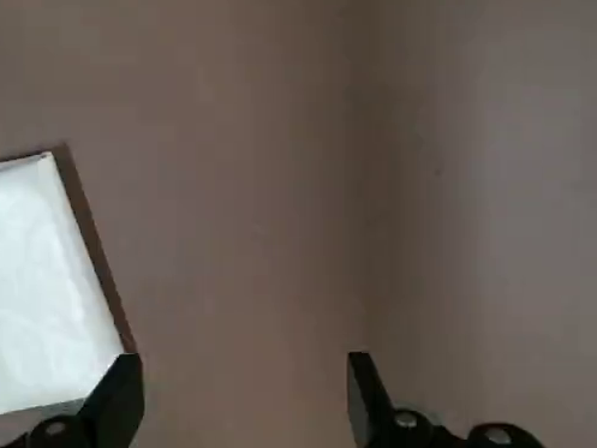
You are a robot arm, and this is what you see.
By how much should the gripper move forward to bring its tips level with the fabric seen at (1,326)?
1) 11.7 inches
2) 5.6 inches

1

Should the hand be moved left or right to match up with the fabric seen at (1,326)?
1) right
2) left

2

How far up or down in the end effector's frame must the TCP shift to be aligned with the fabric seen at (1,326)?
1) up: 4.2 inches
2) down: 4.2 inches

2

